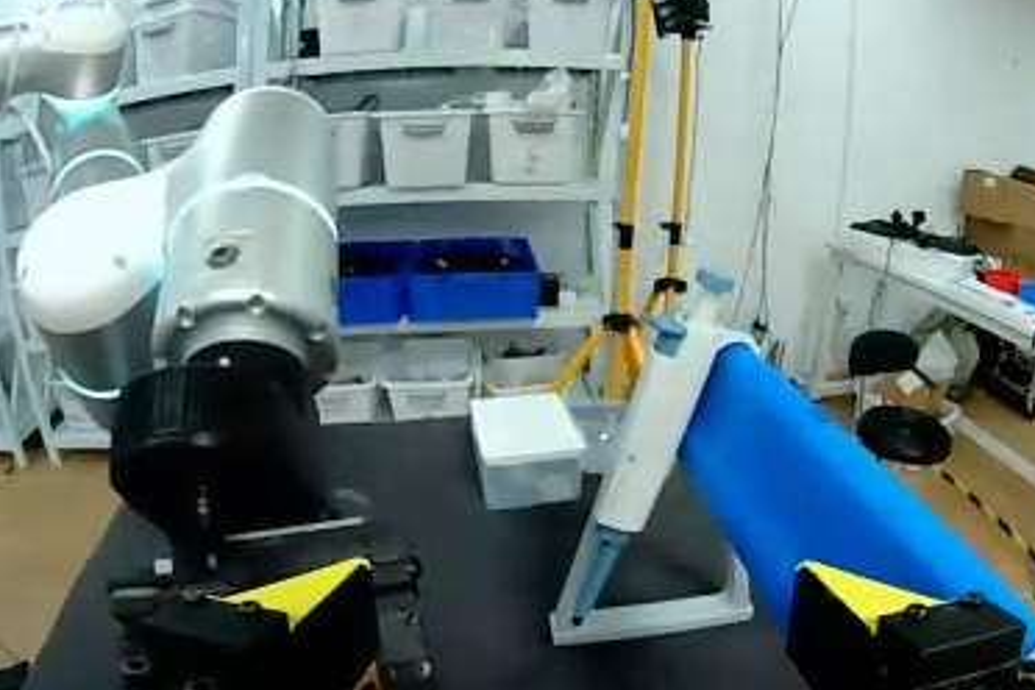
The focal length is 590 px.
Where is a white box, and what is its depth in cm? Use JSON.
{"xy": [530, 443], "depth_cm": 58.4}
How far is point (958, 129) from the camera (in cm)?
260.7
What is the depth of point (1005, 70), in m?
2.531
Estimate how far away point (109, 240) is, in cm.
23.3
